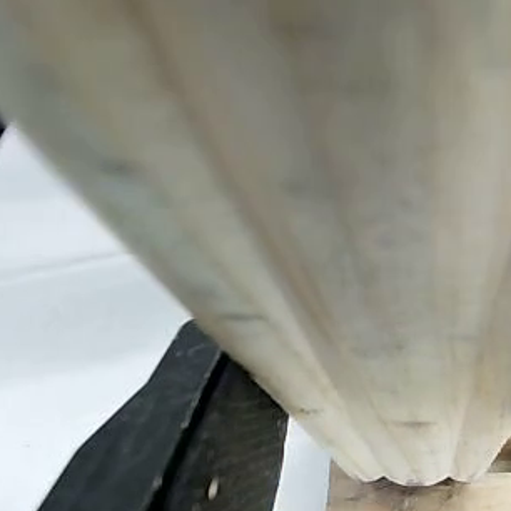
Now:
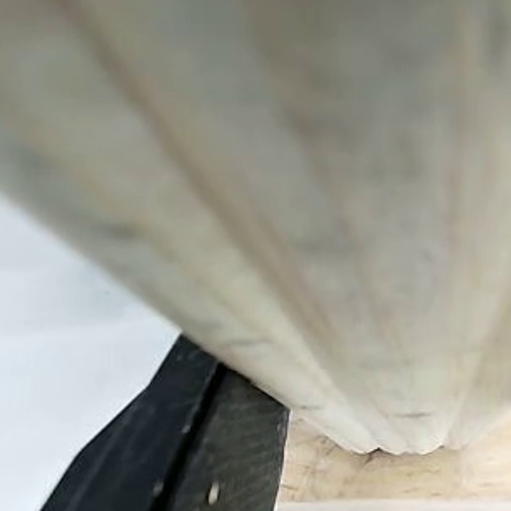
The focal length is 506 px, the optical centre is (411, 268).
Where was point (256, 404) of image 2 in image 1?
on the gripper
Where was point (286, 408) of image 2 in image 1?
on the gripper
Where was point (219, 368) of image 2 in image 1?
on the gripper
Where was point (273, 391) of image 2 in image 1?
on the gripper
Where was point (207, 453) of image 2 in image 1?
on the gripper
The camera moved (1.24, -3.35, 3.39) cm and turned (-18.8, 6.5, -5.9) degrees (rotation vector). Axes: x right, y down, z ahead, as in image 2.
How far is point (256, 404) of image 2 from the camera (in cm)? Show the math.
In image 1: it moves with the camera, so can't triangulate
Estimated depth ≈ 7.2 cm
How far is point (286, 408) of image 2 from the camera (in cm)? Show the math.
In image 1: it moves with the camera, so can't triangulate
Estimated depth ≈ 8.3 cm
